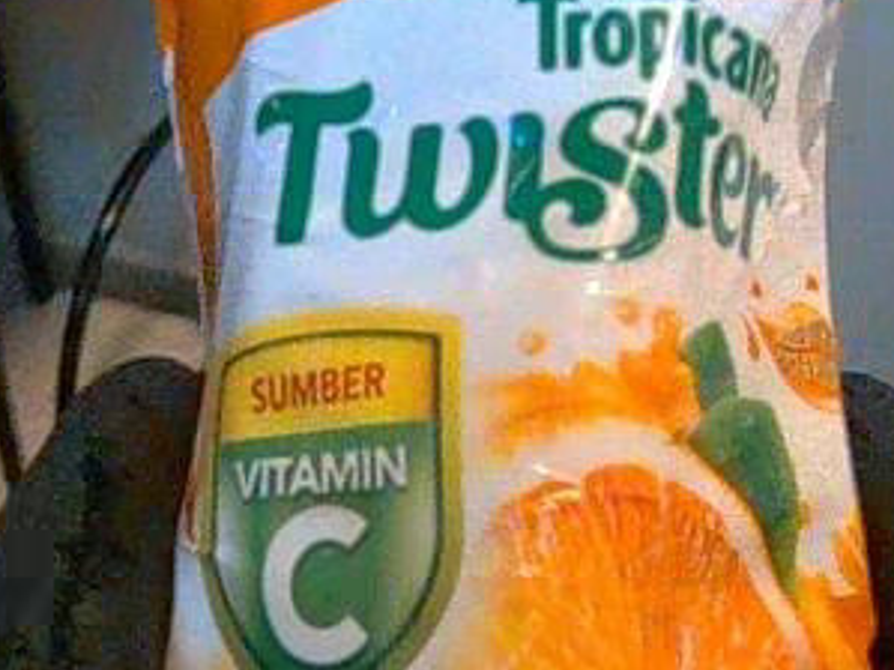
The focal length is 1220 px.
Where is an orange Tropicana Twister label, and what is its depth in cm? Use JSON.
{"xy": [509, 486], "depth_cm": 6.6}
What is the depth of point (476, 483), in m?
0.066
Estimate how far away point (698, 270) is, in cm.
7.1
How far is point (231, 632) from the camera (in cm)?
6.9
